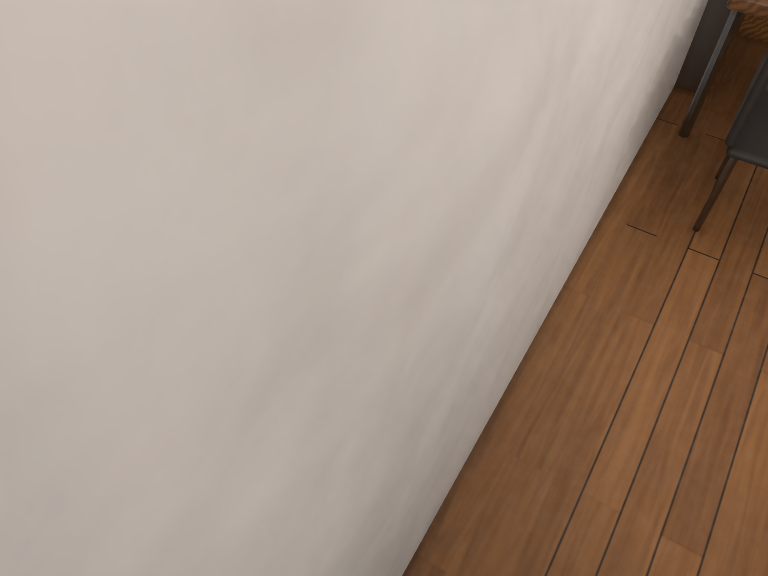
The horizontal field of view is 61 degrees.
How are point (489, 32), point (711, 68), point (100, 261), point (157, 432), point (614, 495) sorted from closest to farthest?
point (100, 261), point (157, 432), point (489, 32), point (614, 495), point (711, 68)

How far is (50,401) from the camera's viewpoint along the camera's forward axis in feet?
1.14

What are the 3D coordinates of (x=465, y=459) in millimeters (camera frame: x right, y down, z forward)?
(270, 569, 2144)

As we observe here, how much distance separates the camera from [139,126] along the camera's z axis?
1.052ft

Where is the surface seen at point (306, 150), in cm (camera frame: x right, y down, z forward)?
(-5.6, -9.9, 46.7)

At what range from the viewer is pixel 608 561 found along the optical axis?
1.97 m

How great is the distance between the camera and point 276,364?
0.57m

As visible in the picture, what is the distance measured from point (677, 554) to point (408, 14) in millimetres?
1995

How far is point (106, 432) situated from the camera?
0.40m

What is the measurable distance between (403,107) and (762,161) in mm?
2250

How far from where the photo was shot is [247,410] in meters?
0.56

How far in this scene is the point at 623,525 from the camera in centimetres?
203.3

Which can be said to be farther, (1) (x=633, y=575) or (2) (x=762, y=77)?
(2) (x=762, y=77)

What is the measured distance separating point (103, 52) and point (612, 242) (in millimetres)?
2673

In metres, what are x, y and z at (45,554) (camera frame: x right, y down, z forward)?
(-0.208, 0.164, 0.398)

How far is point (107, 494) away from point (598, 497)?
195.2 cm

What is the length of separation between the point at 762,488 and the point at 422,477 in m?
1.28

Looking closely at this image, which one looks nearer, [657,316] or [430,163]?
[430,163]

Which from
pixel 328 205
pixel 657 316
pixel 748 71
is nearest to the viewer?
pixel 328 205

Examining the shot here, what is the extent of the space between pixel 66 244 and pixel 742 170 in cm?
324.5

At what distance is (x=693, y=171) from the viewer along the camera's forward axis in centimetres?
296.7

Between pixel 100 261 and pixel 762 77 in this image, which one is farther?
pixel 762 77

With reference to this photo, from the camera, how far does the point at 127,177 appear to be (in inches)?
12.91
